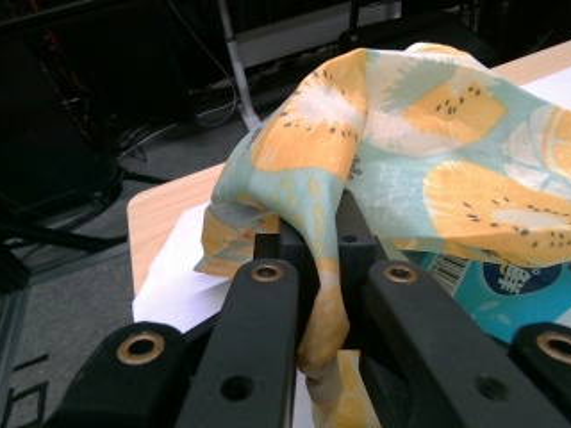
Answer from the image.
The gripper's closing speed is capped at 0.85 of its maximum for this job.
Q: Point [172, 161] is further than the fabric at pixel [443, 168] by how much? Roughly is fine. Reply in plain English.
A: About 159 cm.
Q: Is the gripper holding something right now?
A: Yes, something thin and patterned is pinched between its jaws.
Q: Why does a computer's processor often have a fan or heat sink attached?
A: It carries heat away so the processor doesn't overheat and slow down or get damaged.
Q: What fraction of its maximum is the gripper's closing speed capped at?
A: 0.85 of its maximum
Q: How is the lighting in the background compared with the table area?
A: Darker in the background
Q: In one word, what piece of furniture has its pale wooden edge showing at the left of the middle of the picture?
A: Table
